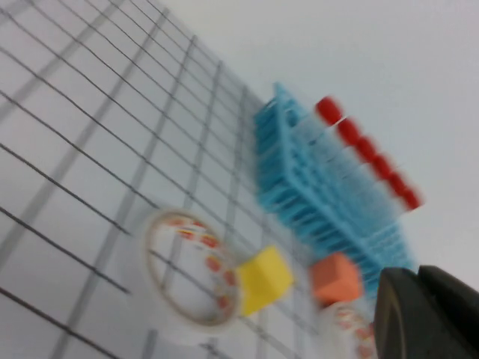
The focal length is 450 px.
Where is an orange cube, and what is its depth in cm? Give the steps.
Location: (334, 276)
Endpoints: (312, 282), (359, 273)
Apparent span = sqrt((359 - 312)^2 + (282 - 273)^2) = 48 px
Physical span: about 5.0 cm
Distance from the camera = focal length * physical span / apparent span = 450 * 5.0 / 48 = 46.9 cm
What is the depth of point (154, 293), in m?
0.258
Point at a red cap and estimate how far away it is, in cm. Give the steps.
Location: (330, 111)
Endpoints: (320, 101), (338, 121)
Apparent span = sqrt((338 - 320)^2 + (121 - 101)^2) = 27 px
Physical span: about 2.8 cm
Distance from the camera = focal length * physical span / apparent span = 450 * 2.8 / 27 = 46.7 cm
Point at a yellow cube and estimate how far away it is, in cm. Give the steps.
Location: (265, 276)
Endpoints: (246, 262), (273, 300)
Apparent span = sqrt((273 - 246)^2 + (300 - 262)^2) = 47 px
Physical span: about 3.3 cm
Distance from the camera = focal length * physical span / apparent span = 450 * 3.3 / 47 = 31.6 cm
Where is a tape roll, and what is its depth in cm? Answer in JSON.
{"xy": [155, 297], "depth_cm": 25.8}
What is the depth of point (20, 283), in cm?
21.9
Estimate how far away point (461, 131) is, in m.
0.693
